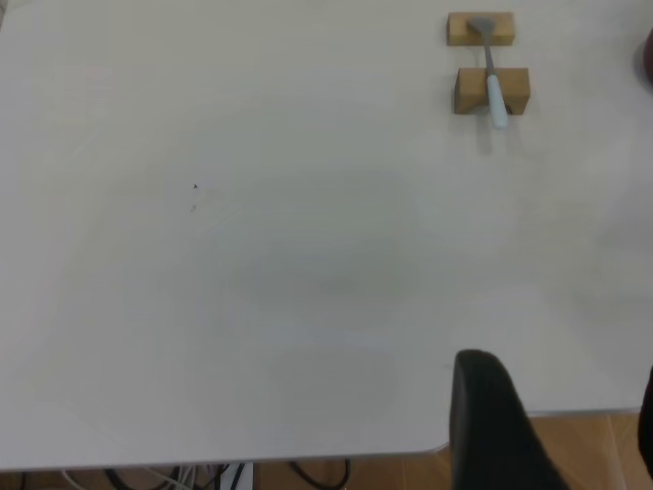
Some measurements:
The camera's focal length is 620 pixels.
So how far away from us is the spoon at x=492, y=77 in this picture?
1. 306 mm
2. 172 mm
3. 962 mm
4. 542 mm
4
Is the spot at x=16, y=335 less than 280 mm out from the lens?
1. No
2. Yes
1
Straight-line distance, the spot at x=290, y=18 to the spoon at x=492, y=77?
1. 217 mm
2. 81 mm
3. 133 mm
1
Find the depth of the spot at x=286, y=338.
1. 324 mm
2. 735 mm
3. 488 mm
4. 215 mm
3
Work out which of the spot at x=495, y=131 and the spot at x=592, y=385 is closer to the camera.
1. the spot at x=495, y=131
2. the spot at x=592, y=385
2
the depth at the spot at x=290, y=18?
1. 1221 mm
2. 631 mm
2
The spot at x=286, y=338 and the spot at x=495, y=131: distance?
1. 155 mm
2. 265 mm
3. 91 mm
2
